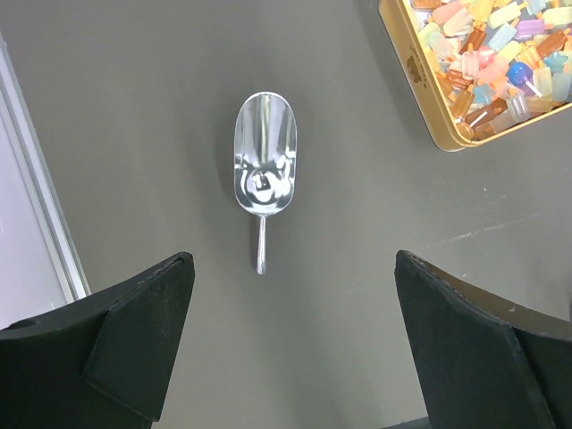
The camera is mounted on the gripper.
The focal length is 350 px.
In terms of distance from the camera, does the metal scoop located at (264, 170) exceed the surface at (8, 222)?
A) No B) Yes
A) No

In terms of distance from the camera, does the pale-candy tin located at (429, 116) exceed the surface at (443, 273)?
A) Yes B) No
A) Yes

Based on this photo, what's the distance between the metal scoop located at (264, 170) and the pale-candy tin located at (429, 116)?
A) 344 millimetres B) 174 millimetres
B) 174 millimetres

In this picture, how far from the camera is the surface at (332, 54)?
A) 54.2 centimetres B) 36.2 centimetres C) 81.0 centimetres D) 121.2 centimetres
B) 36.2 centimetres

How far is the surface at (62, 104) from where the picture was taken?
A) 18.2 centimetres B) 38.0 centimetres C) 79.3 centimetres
B) 38.0 centimetres

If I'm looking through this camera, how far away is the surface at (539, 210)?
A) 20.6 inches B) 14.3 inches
B) 14.3 inches

